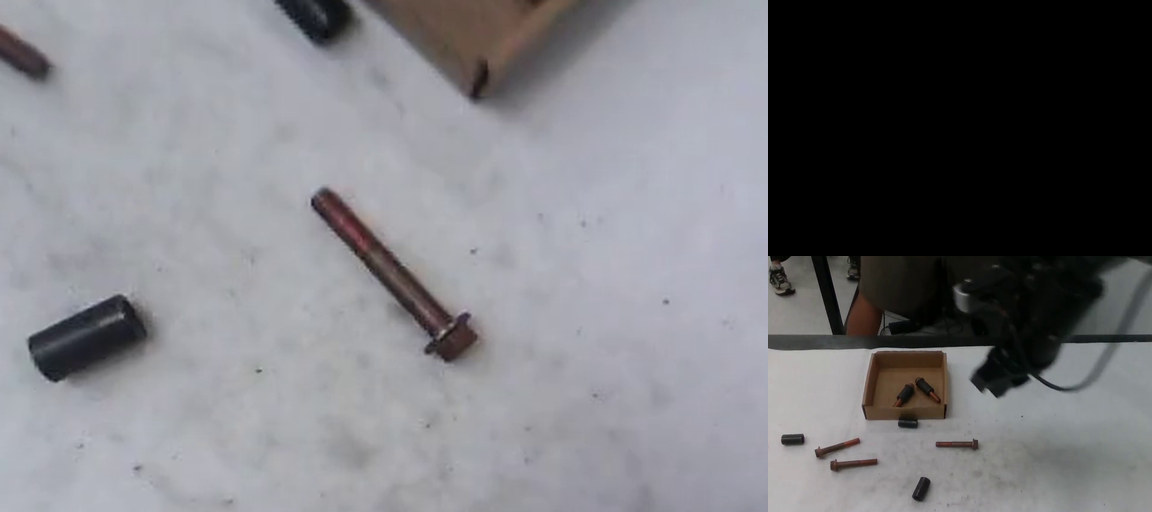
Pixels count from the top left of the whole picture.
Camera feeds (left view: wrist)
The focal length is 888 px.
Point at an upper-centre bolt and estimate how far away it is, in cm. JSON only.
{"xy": [394, 274], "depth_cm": 29.7}
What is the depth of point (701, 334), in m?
0.306
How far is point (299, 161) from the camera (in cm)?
30.6
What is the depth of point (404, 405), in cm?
30.7
